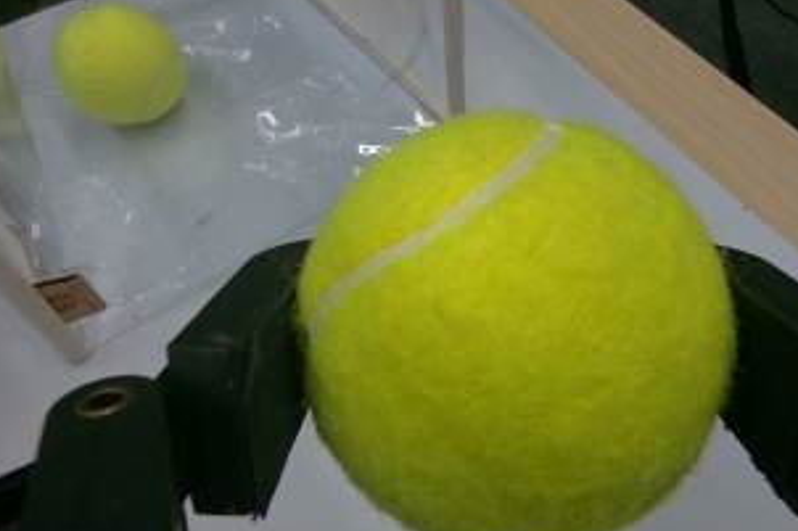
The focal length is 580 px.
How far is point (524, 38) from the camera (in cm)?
40.1
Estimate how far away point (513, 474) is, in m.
0.07
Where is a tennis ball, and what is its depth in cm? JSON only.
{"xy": [513, 318], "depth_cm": 6.5}
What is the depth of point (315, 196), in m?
0.33
